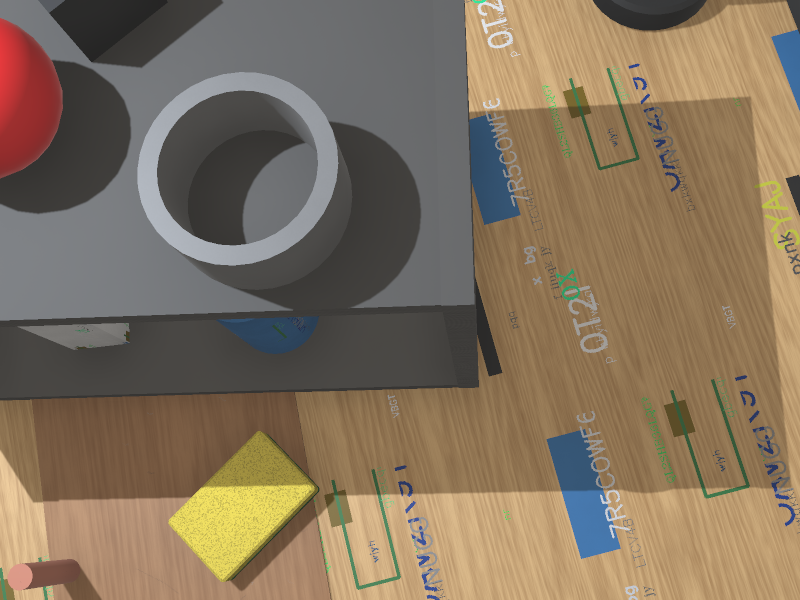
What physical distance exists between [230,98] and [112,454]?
0.417m

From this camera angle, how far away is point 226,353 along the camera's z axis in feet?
2.560

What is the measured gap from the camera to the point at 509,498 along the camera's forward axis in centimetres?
75.2

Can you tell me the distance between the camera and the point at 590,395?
764 mm

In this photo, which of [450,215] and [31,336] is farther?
[31,336]

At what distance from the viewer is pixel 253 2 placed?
52.1cm

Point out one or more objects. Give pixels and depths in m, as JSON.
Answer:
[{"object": "sponge", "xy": [243, 506], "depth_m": 0.740}]

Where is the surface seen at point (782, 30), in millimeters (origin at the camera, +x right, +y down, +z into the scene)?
(323, -227, 817)

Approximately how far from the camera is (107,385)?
2.569 feet

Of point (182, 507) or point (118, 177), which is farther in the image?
point (182, 507)

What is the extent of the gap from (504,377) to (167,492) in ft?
0.933

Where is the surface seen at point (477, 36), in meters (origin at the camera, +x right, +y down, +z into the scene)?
(0.067, -0.228, 0.840)

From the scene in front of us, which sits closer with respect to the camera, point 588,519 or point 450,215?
point 450,215

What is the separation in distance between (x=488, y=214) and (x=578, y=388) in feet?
0.528

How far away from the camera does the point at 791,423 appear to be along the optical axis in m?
0.746

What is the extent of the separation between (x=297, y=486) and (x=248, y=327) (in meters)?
0.147

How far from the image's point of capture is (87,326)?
717 millimetres

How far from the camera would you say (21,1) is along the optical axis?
0.534 meters
